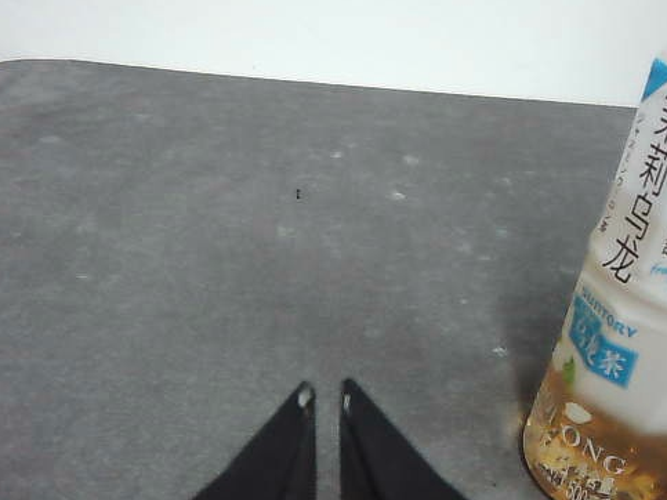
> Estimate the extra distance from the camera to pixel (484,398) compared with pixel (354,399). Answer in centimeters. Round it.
19 centimetres
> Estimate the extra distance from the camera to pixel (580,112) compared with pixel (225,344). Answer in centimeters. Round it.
36 centimetres
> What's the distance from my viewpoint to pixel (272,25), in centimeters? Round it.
68 centimetres
